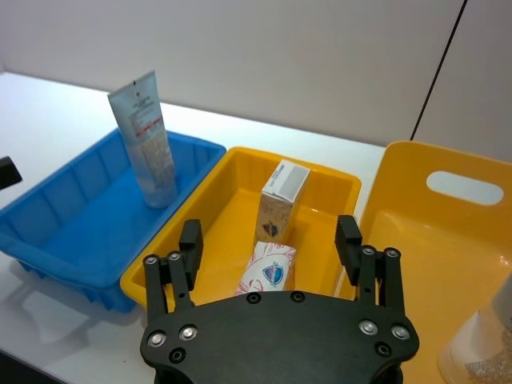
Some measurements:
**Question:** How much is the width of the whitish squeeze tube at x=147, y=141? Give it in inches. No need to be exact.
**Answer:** roughly 2 inches

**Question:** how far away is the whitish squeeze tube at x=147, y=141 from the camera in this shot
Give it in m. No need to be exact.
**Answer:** roughly 0.35 metres

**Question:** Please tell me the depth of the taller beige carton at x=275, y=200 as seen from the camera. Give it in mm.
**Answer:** roughly 321 millimetres

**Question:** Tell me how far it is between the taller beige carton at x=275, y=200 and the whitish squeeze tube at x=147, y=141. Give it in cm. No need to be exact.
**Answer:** roughly 16 centimetres

